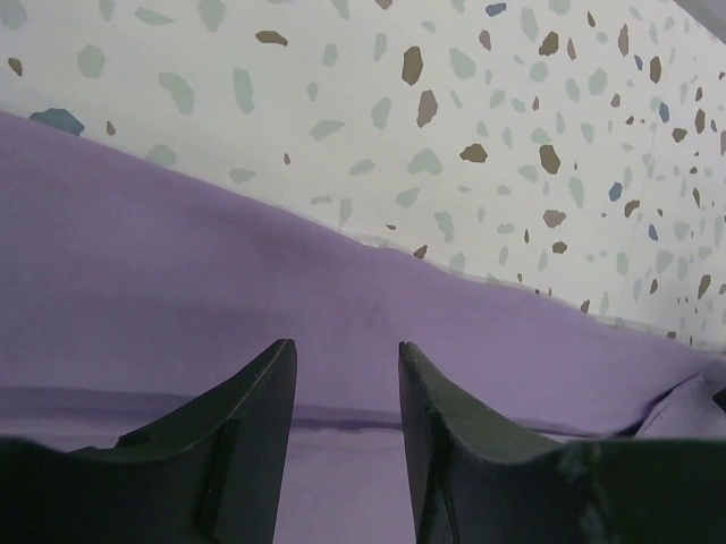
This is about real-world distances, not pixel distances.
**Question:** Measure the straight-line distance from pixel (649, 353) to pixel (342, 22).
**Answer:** Around 33.1 centimetres

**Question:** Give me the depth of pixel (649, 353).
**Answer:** Around 35.0 centimetres

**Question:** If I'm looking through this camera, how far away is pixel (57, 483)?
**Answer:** Around 3.8 centimetres

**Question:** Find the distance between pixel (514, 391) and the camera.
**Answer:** Around 28.8 centimetres

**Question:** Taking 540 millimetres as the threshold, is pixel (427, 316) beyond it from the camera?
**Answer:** No

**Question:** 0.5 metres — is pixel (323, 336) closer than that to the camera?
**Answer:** Yes

